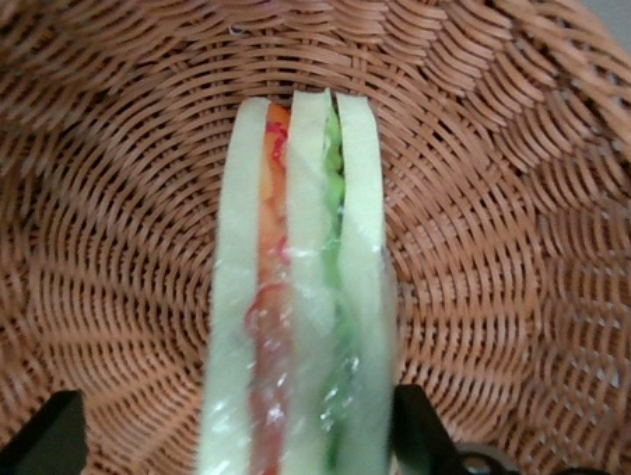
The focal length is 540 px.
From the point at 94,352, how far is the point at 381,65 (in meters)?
0.17

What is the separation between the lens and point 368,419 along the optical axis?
14.2 cm

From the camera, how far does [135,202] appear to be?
0.22m

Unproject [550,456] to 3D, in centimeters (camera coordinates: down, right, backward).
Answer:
(8.5, 9.1, -21.3)

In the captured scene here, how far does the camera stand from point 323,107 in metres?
0.18

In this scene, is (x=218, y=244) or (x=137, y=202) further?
(x=137, y=202)

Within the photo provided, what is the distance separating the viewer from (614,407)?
194 millimetres

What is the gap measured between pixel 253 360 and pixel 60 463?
52 millimetres

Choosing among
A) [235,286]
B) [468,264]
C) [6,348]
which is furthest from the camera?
[6,348]

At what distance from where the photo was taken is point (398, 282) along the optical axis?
212mm

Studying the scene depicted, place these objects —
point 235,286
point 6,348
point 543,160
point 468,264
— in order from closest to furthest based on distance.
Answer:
1. point 235,286
2. point 543,160
3. point 468,264
4. point 6,348

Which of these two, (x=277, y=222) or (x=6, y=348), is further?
(x=6, y=348)

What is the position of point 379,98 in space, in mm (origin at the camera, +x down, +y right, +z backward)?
(-51, 24, -198)

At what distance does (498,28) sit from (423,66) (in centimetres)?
3.3

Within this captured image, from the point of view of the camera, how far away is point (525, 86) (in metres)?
0.17

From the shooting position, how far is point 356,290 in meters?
0.15

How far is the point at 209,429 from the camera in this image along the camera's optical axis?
0.14 meters

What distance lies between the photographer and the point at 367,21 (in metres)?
0.18

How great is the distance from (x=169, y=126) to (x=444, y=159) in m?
0.10

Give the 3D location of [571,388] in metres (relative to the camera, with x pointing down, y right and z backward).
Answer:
(0.057, 0.097, -0.208)

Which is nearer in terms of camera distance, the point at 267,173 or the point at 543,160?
the point at 267,173

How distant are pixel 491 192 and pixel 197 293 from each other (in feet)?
0.40

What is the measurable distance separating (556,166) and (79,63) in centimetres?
17.2
